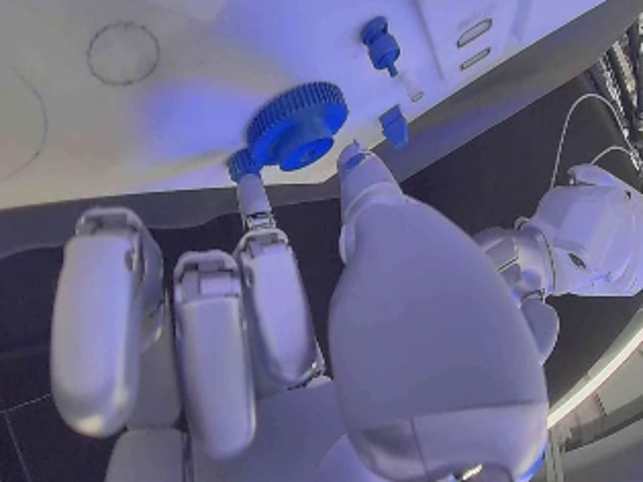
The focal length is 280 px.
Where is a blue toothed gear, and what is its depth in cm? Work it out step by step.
Pixel: (292, 129)
Opposite edges: (250, 152), (344, 104)
Size in the image = √((344 - 250)² + (152 - 104)²) = 106 px
Physical size ≈ 5.7 cm
Depth = focal length · physical size / size in the image = 280 · 5.7 / 106 = 15.1 cm
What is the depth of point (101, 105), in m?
0.076
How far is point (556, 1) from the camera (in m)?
0.128
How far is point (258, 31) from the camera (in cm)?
9.0
